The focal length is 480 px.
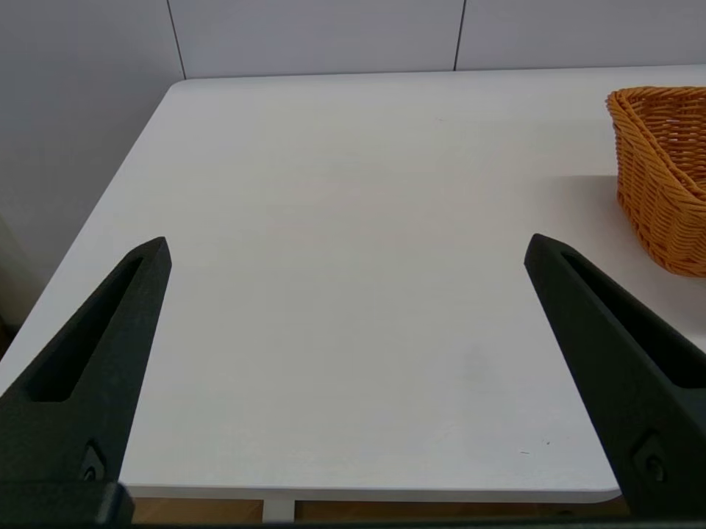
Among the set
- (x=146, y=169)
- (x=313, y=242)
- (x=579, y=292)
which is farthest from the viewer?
(x=146, y=169)

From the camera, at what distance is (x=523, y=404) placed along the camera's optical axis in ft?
1.018

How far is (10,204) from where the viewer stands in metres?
0.849

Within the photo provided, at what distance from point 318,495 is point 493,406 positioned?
0.405ft

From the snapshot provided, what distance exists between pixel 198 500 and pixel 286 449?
7.6cm

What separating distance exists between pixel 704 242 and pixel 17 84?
882 millimetres

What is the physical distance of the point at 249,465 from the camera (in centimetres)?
27.4

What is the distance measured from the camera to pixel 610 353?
9.1cm

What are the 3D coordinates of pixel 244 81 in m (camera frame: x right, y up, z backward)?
(-0.160, 0.268, -0.689)

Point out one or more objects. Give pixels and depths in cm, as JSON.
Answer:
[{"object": "basket", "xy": [696, 221], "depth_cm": 33.3}]

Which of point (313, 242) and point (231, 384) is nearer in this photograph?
point (231, 384)

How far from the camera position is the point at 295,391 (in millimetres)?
312

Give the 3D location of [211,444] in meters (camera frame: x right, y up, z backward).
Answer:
(-0.087, -0.111, -0.283)

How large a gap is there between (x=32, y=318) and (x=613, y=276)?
464 mm

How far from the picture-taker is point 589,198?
482 millimetres

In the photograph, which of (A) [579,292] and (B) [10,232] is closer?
(A) [579,292]

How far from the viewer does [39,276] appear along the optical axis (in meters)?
0.981

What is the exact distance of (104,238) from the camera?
0.424m
